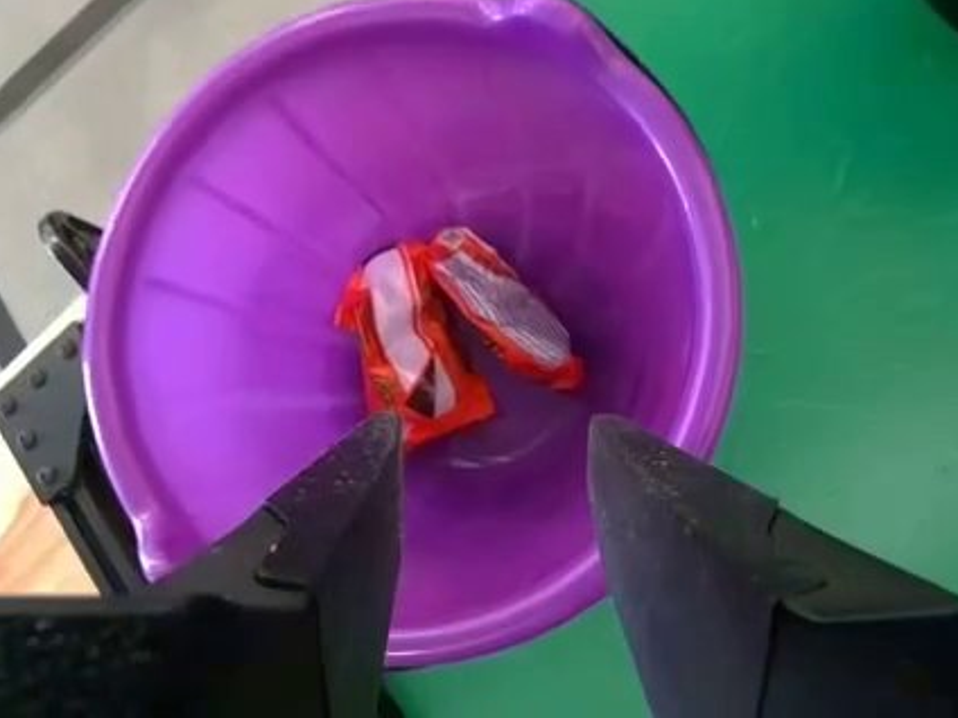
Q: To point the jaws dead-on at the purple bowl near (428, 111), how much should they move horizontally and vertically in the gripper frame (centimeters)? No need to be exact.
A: left by 1 cm; up by 4 cm
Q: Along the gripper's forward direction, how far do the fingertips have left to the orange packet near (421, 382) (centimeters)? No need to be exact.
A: ~16 cm
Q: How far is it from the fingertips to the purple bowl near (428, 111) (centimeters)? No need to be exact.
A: ~14 cm
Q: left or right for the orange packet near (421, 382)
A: left
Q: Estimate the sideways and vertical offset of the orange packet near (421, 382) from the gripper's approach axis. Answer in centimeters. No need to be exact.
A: left by 1 cm; down by 6 cm
